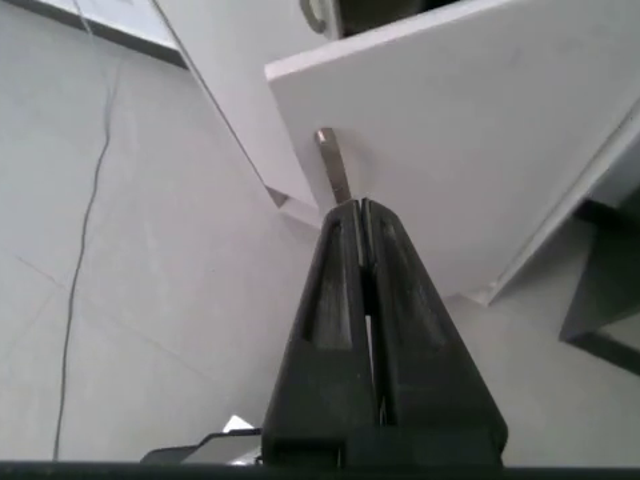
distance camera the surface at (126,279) 1.24 meters from the camera.
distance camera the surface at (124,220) 1.29 meters from the camera.
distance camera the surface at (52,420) 1.13 meters from the camera.
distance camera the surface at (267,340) 1.10 meters from the camera.
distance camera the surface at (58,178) 1.39 meters from the camera.
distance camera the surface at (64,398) 1.15 meters from the camera.
